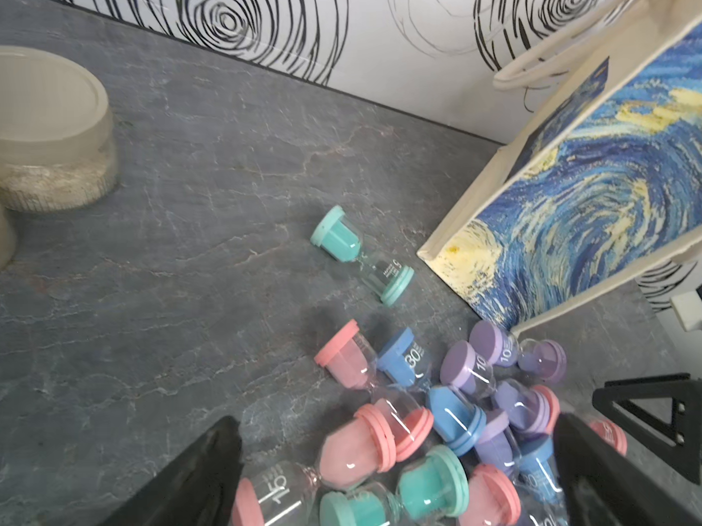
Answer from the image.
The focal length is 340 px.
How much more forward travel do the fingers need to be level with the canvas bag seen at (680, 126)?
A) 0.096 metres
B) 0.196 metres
B) 0.196 metres
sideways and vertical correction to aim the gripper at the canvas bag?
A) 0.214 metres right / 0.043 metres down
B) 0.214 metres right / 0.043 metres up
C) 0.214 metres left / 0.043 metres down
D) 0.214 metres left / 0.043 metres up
B) 0.214 metres right / 0.043 metres up
